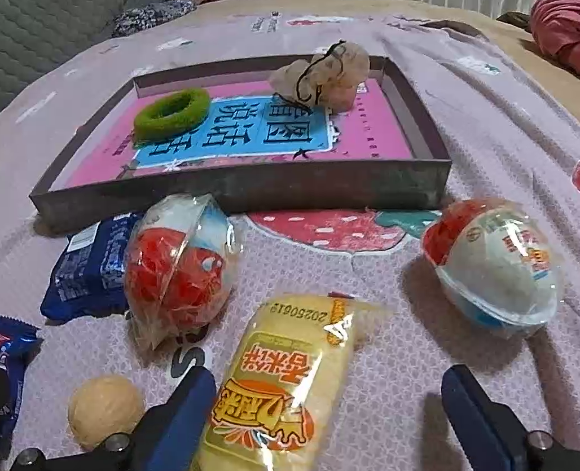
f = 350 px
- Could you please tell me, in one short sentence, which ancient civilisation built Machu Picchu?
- The Inca civilisation built Machu Picchu.
- Which is farther from the spot the photo was taken from, point (285, 98) or point (87, 234)? Answer in a sentence.
- Point (285, 98) is further away.
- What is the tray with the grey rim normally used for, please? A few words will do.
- Holding or carrying items
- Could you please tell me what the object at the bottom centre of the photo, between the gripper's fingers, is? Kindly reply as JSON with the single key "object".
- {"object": "yellow snack packet"}
- i need the depth for the tray at pixel (243, 190)
Answer in a sentence.
- That's 209 mm.
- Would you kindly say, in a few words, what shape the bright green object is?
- A round ring
